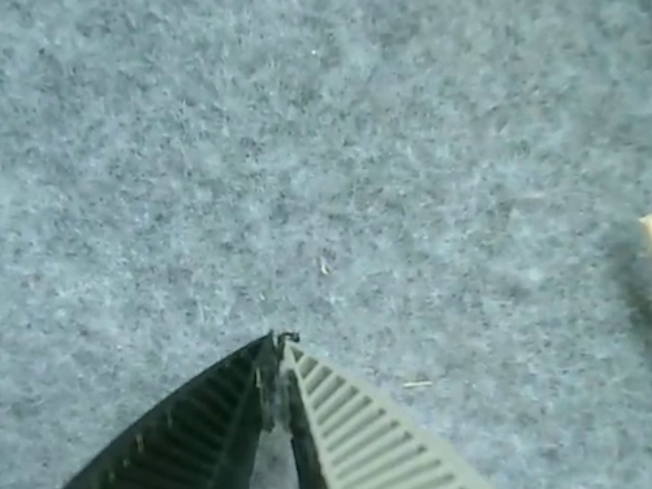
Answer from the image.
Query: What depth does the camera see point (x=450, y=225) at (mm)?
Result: 126
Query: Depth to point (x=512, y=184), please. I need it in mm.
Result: 125
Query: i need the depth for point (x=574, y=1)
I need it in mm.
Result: 120
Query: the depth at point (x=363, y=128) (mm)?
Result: 125
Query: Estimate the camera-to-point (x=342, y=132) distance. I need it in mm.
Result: 125
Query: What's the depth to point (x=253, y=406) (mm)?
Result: 110
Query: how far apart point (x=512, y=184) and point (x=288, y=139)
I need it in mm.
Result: 48
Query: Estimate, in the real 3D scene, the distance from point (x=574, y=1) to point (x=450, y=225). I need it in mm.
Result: 50
